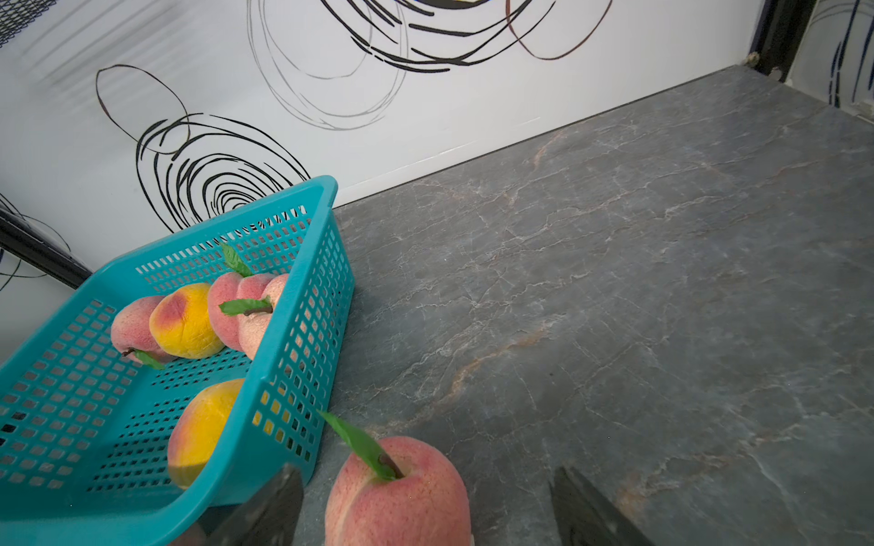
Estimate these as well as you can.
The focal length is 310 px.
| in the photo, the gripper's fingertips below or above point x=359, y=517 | above |
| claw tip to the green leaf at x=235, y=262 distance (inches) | 11.8 |
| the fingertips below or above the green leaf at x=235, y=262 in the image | below |
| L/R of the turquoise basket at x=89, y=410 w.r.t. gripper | left |
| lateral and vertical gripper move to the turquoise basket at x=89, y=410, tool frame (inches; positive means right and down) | [-14.5, 7.3] |
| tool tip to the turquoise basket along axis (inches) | 6.6 |
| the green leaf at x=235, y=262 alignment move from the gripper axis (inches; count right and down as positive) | [-7.8, 1.7] |
